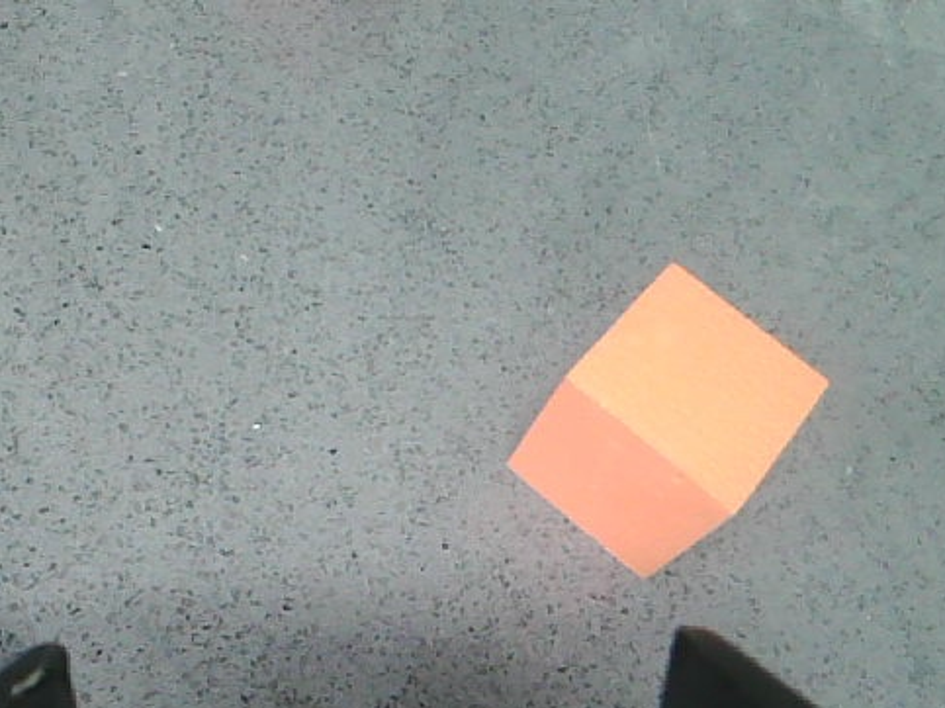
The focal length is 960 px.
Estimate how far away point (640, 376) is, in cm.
28.0
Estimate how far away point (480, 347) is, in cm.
34.8
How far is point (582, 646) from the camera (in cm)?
30.6
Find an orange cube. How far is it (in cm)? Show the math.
Location: (654, 441)
Edge pixels: (584, 529), (748, 321)
Size in the image = sqrt((748 - 584)**2 + (529 - 321)**2) = 265 px
Real size ~ 8.2 cm
Depth = focal length * real size / size in the image = 960 * 8.2 / 265 = 29.7 cm
